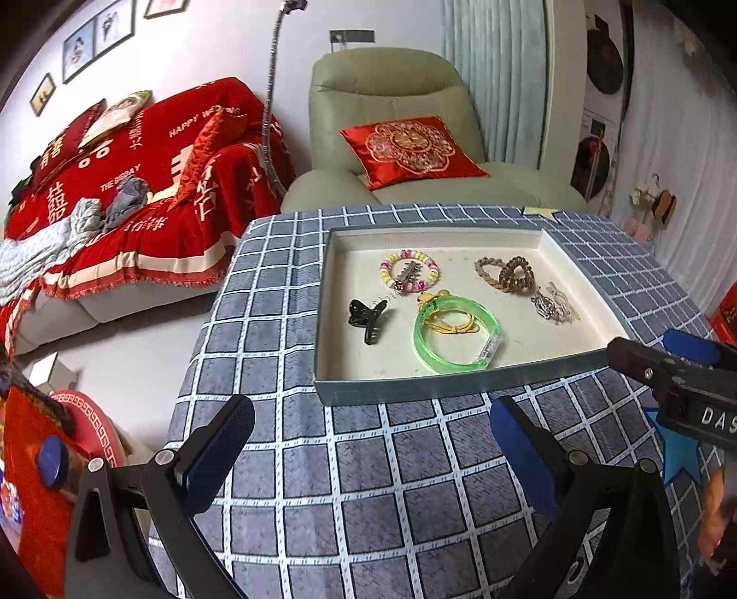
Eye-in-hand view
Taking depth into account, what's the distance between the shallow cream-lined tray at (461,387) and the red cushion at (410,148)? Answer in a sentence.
The direct distance between the shallow cream-lined tray at (461,387) and the red cushion at (410,148) works out to 881mm.
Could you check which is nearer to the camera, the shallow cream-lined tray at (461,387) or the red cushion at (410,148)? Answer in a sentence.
Of the shallow cream-lined tray at (461,387) and the red cushion at (410,148), the one in front from the camera's view is the shallow cream-lined tray.
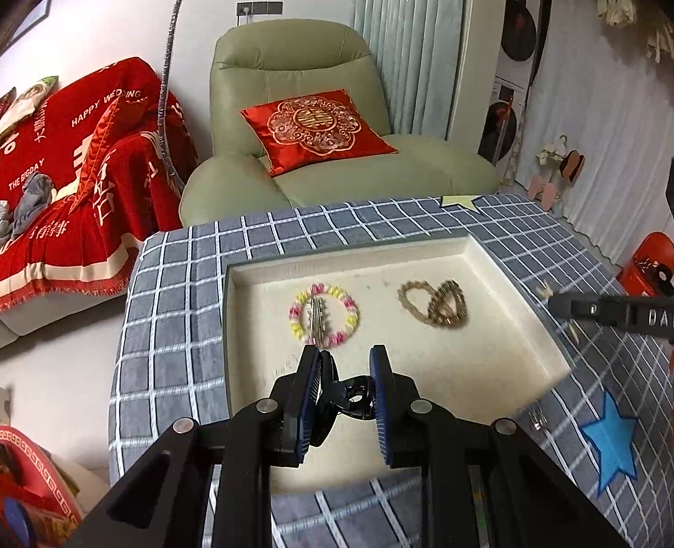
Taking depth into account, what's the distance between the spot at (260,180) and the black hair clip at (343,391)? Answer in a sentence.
The direct distance between the spot at (260,180) and the black hair clip at (343,391) works out to 638mm.
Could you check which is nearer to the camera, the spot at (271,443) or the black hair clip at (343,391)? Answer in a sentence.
Of the spot at (271,443) and the black hair clip at (343,391), the one in front from the camera's view is the spot at (271,443).
